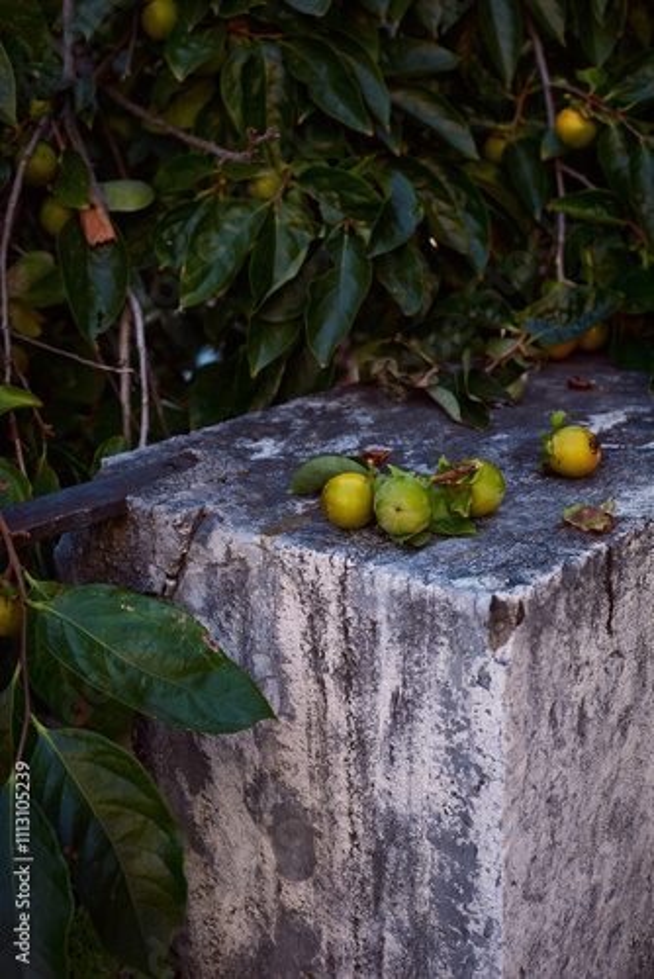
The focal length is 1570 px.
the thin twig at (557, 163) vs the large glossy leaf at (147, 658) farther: The thin twig.
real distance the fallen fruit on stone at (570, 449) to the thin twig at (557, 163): 488mm.
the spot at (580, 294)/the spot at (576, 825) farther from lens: The spot at (580, 294).
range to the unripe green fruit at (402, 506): 1003mm.
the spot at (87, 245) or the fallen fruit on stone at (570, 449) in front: The fallen fruit on stone at (570, 449).
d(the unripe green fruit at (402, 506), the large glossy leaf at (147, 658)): 188mm.
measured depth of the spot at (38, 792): 969mm.
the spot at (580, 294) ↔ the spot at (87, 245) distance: 435mm.
